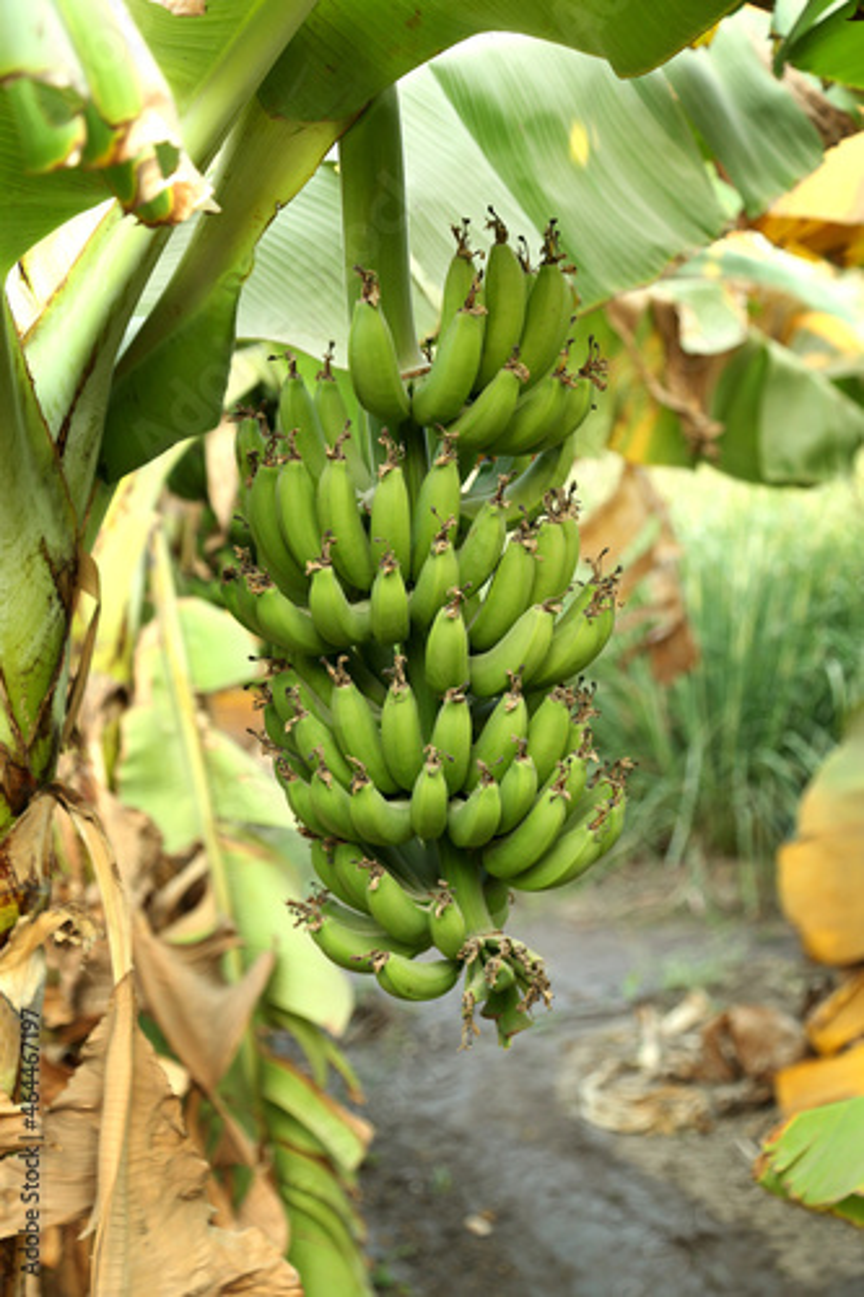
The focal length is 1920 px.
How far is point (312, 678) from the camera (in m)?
1.424
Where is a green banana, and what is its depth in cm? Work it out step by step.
Pixel: (502, 304)
Endpoints: (491, 382), (494, 211)
Size in pixels = sqrt((494 - 491)^2 + (382 - 211)^2) = 171 px
Physical size: about 12.5 cm
Distance from the camera = focal length * physical size / size in pixels = 1920 * 12.5 / 171 = 140.4 cm
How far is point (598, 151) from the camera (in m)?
1.757
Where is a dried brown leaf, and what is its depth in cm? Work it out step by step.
Pixel: (647, 571)
Endpoints: (624, 465), (675, 675)
Size in pixels = sqrt((675 - 624)^2 + (675 - 465)^2) = 216 px
Physical size: about 32.1 cm
Distance from the camera = focal length * physical size / size in pixels = 1920 * 32.1 / 216 = 285.3 cm
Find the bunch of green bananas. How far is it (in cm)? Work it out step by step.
Pixel: (434, 634)
Endpoints: (457, 229), (465, 1031)
Size in pixels = sqrt((465 - 457)^2 + (1031 - 229)^2) = 802 px
Physical size: about 58.1 cm
Distance from the camera = focal length * physical size / size in pixels = 1920 * 58.1 / 802 = 139.1 cm
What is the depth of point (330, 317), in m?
1.641
